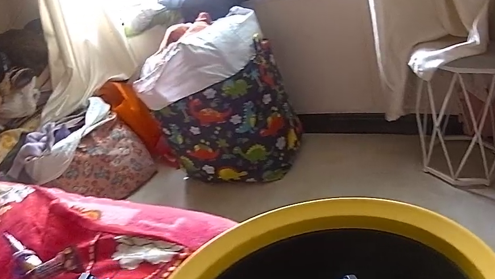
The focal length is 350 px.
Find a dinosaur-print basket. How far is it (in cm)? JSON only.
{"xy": [238, 129], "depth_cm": 120.1}
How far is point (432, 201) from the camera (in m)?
0.958
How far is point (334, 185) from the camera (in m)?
1.200
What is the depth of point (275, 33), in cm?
132.6
